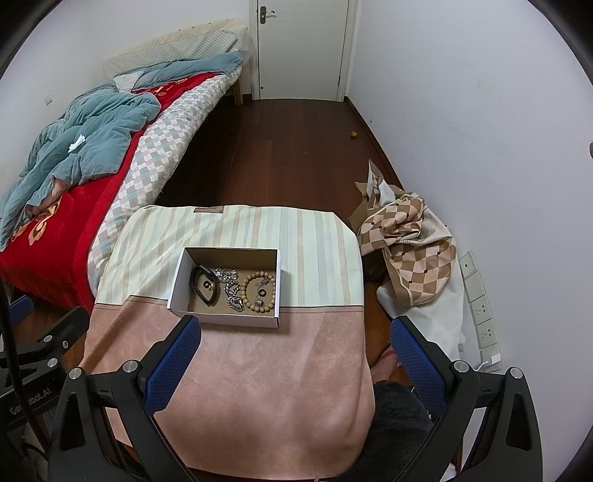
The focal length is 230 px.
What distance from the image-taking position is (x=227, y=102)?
6.164 ft

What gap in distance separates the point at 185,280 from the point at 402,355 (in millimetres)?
383

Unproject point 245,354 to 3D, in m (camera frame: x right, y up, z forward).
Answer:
(-0.084, -0.175, 0.355)

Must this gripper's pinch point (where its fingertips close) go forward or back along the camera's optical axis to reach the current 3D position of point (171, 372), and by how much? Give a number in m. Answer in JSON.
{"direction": "back", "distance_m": 0.055}

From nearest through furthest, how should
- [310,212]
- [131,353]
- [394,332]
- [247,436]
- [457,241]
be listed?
[394,332]
[247,436]
[131,353]
[310,212]
[457,241]

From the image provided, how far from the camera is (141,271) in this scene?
41.7 cm

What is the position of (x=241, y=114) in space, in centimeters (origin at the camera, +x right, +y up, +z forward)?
(-48.0, 121.5, 172.9)

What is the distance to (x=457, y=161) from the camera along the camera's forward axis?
0.669m

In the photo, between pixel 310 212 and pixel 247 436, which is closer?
pixel 247 436

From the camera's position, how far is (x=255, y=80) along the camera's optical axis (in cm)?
175.1

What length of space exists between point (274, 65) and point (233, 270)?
7.070 feet

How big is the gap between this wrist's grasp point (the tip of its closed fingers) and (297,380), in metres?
0.272

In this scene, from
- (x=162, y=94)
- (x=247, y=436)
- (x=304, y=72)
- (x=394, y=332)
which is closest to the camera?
(x=394, y=332)

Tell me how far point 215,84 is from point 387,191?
1191 mm

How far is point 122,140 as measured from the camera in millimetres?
567

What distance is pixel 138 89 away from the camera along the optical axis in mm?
1208

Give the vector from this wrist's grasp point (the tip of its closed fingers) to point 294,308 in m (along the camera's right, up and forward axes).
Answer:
(-0.003, -0.065, 0.275)

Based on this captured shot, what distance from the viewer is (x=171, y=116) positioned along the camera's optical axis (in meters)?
0.765

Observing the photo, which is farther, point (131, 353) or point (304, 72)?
point (304, 72)

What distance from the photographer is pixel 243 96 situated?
1.905 m

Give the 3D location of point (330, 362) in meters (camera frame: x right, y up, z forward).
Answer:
(0.060, -0.189, 0.353)

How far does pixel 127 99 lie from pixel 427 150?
1.441 meters

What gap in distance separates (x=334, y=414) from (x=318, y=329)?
15.6 centimetres

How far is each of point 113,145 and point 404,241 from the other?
108.5cm

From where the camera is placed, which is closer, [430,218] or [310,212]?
[310,212]

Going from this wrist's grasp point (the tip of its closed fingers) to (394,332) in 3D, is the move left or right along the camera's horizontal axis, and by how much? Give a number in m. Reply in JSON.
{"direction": "right", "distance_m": 0.050}

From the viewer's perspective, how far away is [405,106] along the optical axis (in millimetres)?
968
